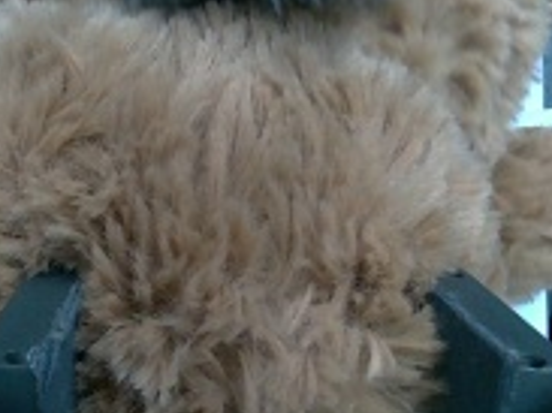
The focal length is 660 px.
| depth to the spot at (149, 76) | 3.9 inches. |
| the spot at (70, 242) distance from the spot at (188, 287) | 0.7 inches. |
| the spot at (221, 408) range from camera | 3.3 inches. |
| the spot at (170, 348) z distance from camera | 3.4 inches. |
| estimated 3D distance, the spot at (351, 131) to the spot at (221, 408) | 1.8 inches. |
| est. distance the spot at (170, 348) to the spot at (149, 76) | 1.6 inches. |
